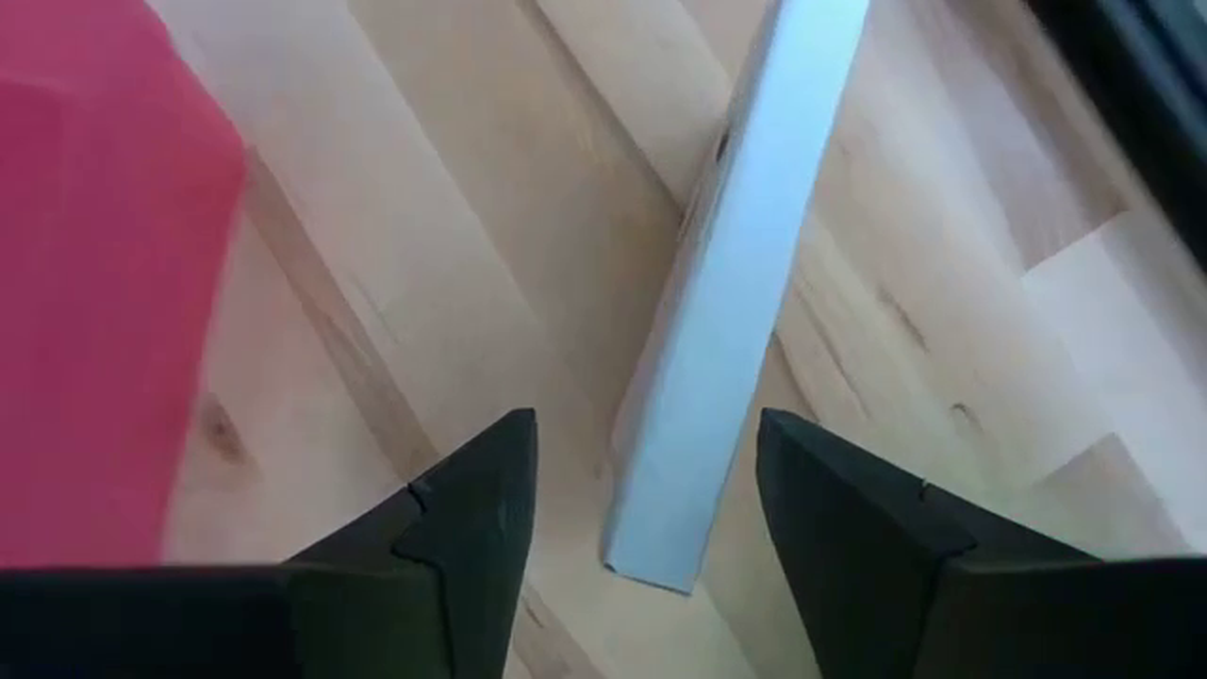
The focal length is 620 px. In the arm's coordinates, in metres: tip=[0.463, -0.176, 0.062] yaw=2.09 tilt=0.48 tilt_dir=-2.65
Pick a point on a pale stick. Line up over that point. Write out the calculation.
Pale stick: at (727, 310)
Where the gripper would land: (658, 442)
Offset right in the image ≈ 0.009 m
Offset up in the image ≈ 0.020 m
Image right, in the arm's axes = (cos(yaw), sin(yaw)) = (cos(2.09), sin(2.09)) = (-0.496, 0.868)
Image up, in the arm's axes = (-sin(yaw), cos(yaw)) = (-0.868, -0.496)
Move = offset right * image right + offset up * image up = 0.009 * (-0.496, 0.868) + 0.020 * (-0.868, -0.496) = (-0.022, -0.002) m
Goal = tip + move = (0.463, -0.176) + (-0.022, -0.002) = (0.441, -0.178) m
Distance to move = sqrt((-0.022)^2 + (-0.002)^2) = 0.022 m
Lined up before the move (within 0.02 m)? 0.022 >= 0.02, so no
